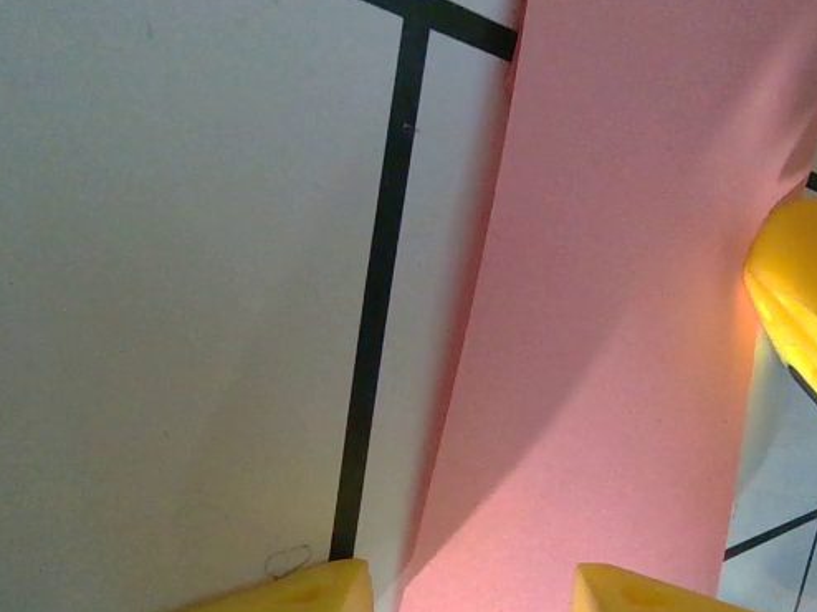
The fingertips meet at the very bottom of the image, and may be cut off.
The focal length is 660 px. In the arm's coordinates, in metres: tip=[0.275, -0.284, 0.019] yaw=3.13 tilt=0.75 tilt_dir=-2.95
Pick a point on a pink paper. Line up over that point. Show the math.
Pink paper: pixel (673, 85)
Going straight down, the gripper lands at: (424, 560)
Offset right in the picture ≈ 0.055 m
Offset up in the picture ≈ 0.071 m
Picture right, in the arm's axes = (cos(yaw), sin(yaw)) = (cos(3.13), sin(3.13)) = (-1.000, 0.012)
Picture up, in the arm's axes = (-sin(yaw), cos(yaw)) = (-0.012, -1.000)
Move = offset right × picture right + offset up × picture up = 0.055 × (-1.000, 0.012) + 0.071 × (-0.012, -1.000) = (-0.056, -0.070) m
New position = tip + move = (0.275, -0.284) + (-0.056, -0.070) = (0.219, -0.354) m
Length of the move = √((-0.056)² + (-0.070)²) = 0.090 m
Lined up to begin with (within 0.02 m)? 0.090 ≥ 0.02, so no
